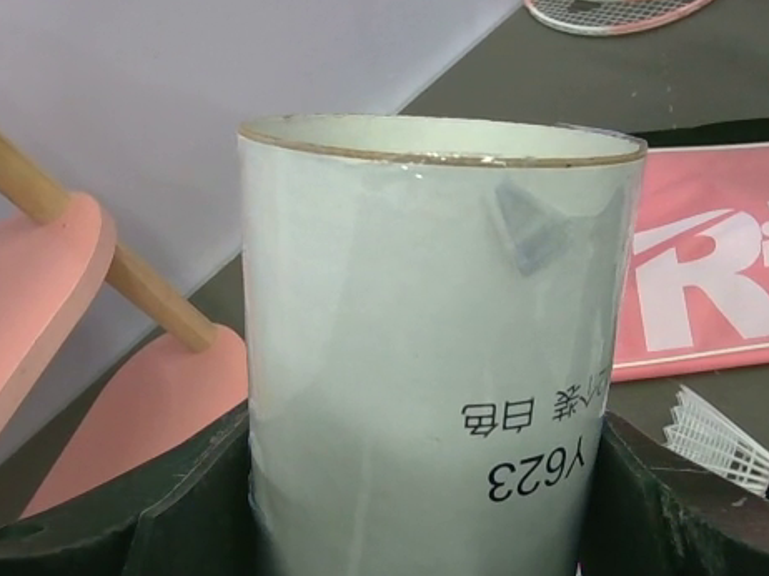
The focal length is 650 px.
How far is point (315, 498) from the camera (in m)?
0.094
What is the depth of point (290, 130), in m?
0.109
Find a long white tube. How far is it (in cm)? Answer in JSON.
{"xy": [435, 425], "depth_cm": 8.5}
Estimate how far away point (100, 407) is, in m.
0.579
